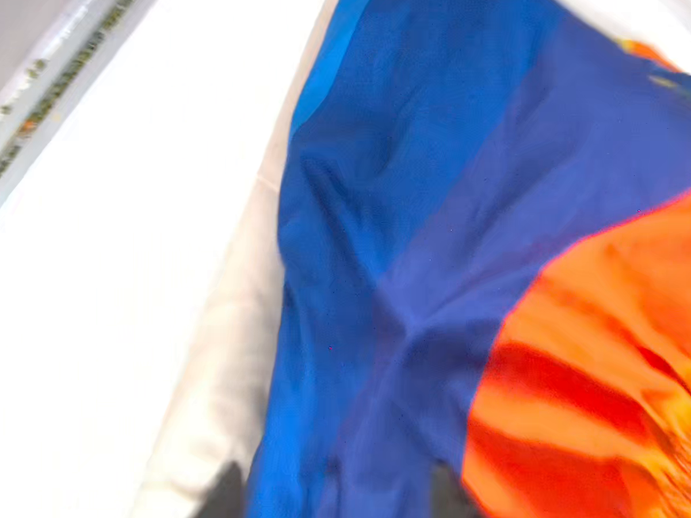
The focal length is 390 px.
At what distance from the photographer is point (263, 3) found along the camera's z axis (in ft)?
0.722

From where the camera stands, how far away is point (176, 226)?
0.211 metres

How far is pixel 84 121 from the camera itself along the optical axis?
20.4 centimetres

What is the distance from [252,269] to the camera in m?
0.217

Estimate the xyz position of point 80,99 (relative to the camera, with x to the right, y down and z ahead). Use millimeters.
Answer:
(-143, -80, 204)

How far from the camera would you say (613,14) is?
0.258 metres

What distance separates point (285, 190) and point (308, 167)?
0.018 m

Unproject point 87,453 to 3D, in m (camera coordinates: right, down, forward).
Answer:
(-0.137, 0.097, 0.203)

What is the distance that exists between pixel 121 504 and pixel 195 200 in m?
0.159

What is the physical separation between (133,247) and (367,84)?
156 millimetres

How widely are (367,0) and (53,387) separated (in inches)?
10.43

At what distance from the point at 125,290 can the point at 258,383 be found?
0.284 feet

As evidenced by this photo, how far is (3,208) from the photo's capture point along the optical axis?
7.76 inches

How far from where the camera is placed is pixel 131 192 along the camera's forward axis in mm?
208

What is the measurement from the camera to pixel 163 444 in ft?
0.686

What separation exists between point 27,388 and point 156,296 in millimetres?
78

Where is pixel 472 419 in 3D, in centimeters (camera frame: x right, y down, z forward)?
(6.8, 8.1, 21.2)

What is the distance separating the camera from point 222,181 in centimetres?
21.6
